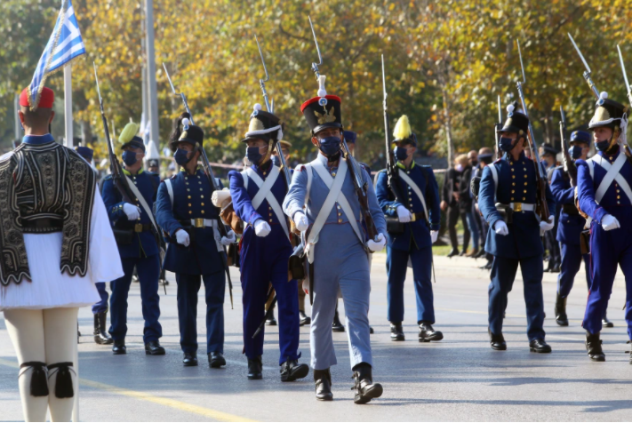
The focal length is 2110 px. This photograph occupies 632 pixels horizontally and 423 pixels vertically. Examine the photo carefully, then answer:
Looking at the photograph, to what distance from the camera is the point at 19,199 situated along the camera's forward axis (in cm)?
1143

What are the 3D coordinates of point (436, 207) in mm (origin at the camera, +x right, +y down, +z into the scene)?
(1261, -42, 22172)

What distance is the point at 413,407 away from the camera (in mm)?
14406

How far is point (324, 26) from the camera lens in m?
54.1

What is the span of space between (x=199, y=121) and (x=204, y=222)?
53538mm

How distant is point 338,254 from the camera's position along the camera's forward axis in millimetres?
15055

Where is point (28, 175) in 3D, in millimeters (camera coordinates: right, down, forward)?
(-1560, -196, 11469)

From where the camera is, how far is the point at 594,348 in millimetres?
18344

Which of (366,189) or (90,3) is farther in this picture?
(90,3)

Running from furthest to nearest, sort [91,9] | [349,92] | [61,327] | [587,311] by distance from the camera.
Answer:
[91,9] > [349,92] > [587,311] > [61,327]

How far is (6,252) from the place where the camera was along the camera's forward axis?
11352 mm

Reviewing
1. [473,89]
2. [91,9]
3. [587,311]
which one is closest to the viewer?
[587,311]

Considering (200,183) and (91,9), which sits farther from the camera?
(91,9)

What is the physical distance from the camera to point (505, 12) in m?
40.5

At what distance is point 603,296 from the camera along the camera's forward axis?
18.2 m

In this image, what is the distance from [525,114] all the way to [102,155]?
53.0 meters

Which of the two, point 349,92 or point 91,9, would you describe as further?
point 91,9

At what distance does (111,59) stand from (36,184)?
61301 mm

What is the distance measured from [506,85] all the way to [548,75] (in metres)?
0.88

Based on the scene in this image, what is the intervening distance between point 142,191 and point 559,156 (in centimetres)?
5522

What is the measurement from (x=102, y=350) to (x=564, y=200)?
6052 mm

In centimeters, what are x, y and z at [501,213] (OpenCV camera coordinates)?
(175, 2, 1987)

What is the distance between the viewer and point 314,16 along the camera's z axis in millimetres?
53656
